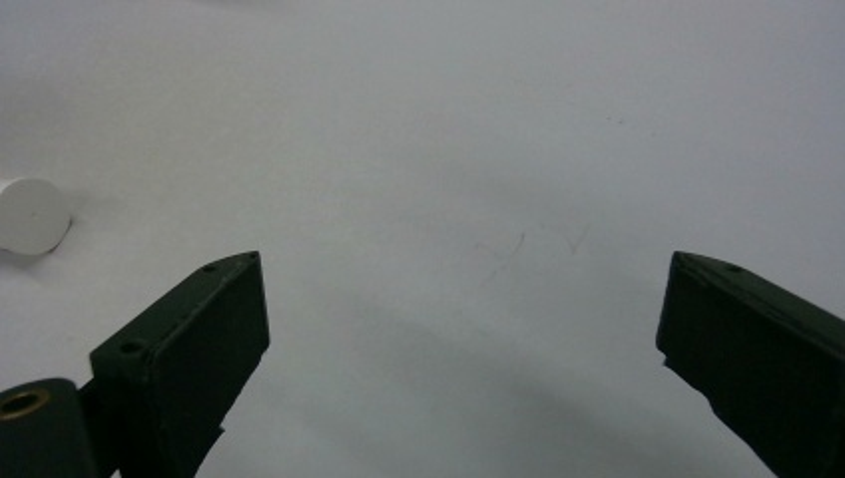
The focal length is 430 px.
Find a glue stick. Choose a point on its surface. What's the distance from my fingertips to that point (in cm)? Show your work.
Where the fingertips would meet: at (455, 271), depth: about 11.2 cm
Glue stick: at (30, 214), depth: about 14.7 cm
Ahead = object depth - fingertip depth = 14.7 - 11.2 = 3.5 cm
Right of the fingertips: about -14.3 cm
Down from the fingertips: about -1.7 cm
Distance = sqrt(ahead^2 + right^2 + down^2) = sqrt(3.5^2 + (-14.3)^2 + (-1.7)^2) = 14.8 cm
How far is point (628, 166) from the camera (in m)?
0.177
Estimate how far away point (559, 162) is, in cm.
17.8
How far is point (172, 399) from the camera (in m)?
0.061
